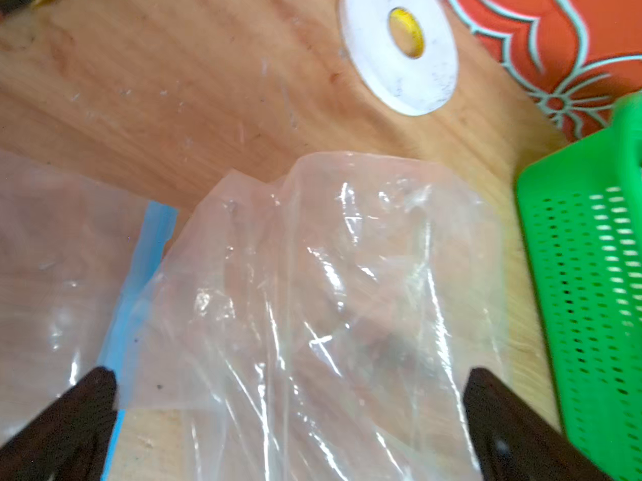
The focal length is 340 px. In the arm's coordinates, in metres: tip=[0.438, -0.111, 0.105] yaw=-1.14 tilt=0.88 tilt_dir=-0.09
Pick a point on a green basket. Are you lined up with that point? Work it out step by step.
Green basket: at (640, 420)
Where the gripper would land if lowered straight down: (206, 345)
Error right in the picture: about 0.293 m
Error up in the picture: about -0.061 m
Picture right, in the arm's axes = (cos(yaw), sin(yaw)) = (cos(-1.14), sin(-1.14)) = (0.418, -0.909)
Picture up, in the arm's axes = (-sin(yaw), cos(yaw)) = (0.909, 0.418)
Move = error right * picture right + error up * picture up = 0.293 * (0.418, -0.909) + (-0.061) * (0.909, 0.418) = (0.067, -0.292) m
New position = tip + move = (0.438, -0.111) + (0.067, -0.292) = (0.505, -0.403) m
Distance to move = sqrt(0.067^2 + (-0.292)^2) = 0.300 m
Lined up (within 0.02 m)? 0.300 >= 0.02, so no
